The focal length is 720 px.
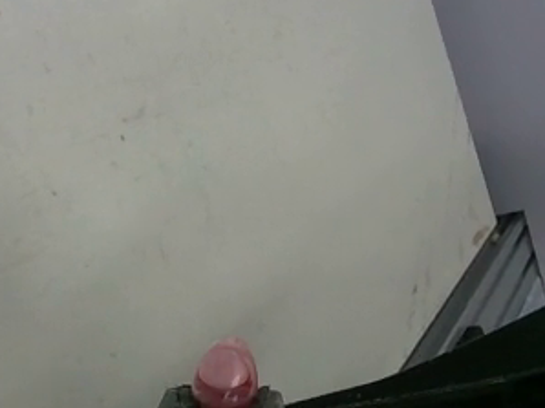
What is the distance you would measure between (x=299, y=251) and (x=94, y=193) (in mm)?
143

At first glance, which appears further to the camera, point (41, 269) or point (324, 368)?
point (324, 368)

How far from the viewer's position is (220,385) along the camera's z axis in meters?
0.131

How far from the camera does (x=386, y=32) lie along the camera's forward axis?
1.804ft

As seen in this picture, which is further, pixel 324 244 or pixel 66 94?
pixel 324 244

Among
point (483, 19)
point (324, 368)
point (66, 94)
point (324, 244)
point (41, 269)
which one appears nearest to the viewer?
point (41, 269)

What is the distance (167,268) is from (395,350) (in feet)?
0.700

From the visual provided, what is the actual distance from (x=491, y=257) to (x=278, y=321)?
0.334 meters

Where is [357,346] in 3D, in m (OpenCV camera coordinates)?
(0.052, 0.087, 0.429)

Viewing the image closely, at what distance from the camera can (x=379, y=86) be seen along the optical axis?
52.0 centimetres

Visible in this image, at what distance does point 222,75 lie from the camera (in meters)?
0.373

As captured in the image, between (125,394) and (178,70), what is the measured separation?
0.154 metres

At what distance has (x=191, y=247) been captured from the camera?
0.328 meters

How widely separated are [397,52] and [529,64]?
17.7 cm

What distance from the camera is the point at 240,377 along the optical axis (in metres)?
0.132

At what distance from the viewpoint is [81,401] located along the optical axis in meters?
0.262

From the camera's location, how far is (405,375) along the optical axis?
0.578 ft

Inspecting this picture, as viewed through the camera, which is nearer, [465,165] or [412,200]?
[412,200]

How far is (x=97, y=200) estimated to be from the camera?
0.951 ft

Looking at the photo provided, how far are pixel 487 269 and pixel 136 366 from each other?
414 millimetres

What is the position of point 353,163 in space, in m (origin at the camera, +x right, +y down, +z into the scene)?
(0.053, -0.025, 0.468)

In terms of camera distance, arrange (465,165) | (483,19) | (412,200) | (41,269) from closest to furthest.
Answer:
(41,269) < (412,200) < (465,165) < (483,19)

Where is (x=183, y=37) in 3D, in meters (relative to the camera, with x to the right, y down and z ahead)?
(-0.043, -0.079, 0.355)
